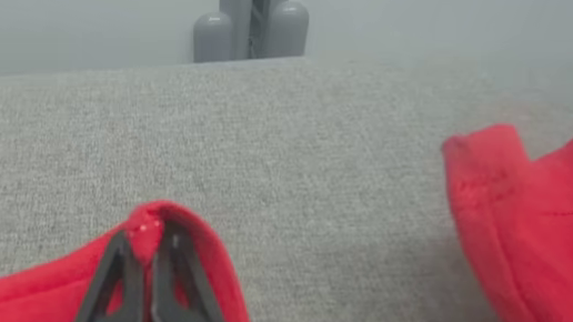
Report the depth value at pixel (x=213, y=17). 53.2 cm.
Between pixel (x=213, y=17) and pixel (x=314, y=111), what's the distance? 31.9 cm.
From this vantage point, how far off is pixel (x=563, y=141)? 24.5 cm.
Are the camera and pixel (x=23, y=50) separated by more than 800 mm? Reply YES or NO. NO.
